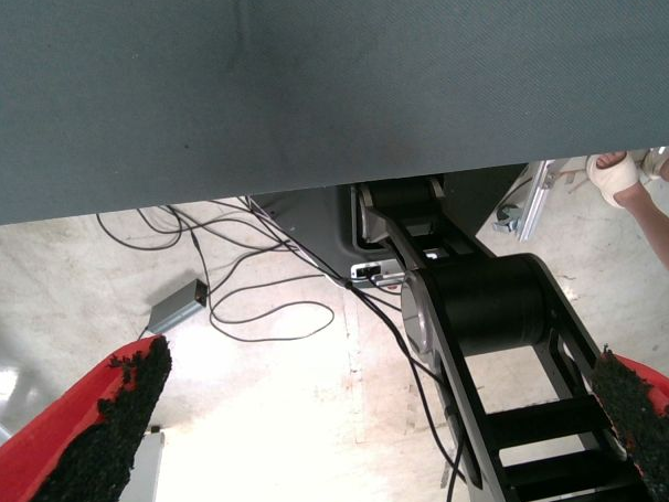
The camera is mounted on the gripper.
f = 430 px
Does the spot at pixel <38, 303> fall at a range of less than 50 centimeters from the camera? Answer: no
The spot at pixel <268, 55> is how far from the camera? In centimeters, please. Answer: It's about 18.0 centimeters away.
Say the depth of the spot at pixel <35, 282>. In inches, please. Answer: Close to 46.8 inches.
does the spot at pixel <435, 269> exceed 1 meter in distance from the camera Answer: no
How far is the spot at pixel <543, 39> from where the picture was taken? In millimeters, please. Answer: Estimated at 193 millimeters.
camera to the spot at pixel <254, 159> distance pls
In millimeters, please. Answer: I'd say 209 millimeters.
